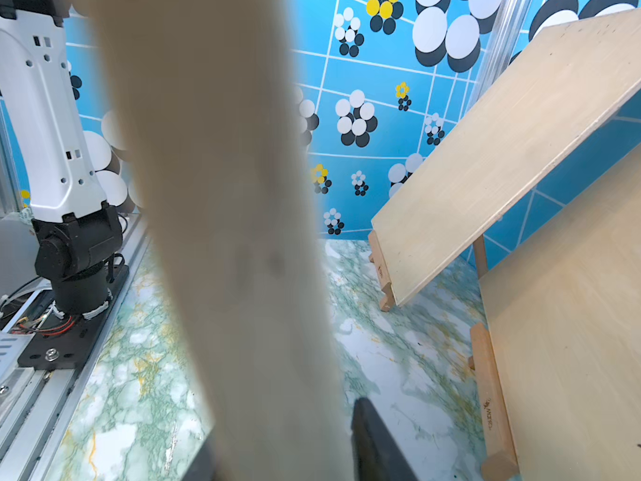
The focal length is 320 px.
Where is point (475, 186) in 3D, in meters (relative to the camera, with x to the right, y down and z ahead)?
(0.222, -0.075, 0.490)

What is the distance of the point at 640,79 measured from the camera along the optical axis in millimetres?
368

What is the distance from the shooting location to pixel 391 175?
77.5cm

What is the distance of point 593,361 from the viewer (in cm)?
32.5

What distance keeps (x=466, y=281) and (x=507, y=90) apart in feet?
1.16

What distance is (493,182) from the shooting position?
46.2cm

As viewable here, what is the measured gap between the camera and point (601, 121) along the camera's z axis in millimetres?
383

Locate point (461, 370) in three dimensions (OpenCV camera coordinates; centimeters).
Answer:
(20.0, 17.6, 48.8)

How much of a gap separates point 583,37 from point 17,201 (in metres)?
0.98

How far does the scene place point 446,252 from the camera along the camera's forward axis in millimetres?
457

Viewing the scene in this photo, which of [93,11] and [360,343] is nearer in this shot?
[93,11]

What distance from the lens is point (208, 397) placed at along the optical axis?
5.6 centimetres

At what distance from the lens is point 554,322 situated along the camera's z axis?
1.299 feet

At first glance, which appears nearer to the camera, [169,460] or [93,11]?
[93,11]

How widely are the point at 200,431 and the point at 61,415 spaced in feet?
0.47

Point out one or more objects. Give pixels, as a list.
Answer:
- board (223,202)

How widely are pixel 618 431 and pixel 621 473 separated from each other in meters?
0.03

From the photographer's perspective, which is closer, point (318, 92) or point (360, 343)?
point (360, 343)
